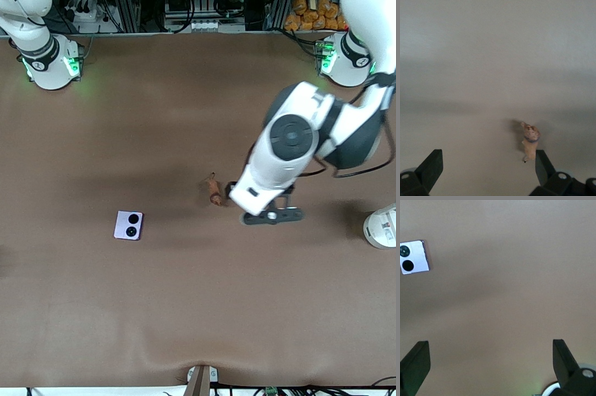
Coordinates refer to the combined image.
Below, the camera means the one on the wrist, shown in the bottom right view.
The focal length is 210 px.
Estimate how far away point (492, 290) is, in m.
0.595
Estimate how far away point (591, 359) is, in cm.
65.1
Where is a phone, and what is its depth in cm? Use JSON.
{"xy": [412, 257], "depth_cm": 55.3}
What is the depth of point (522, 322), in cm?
62.0
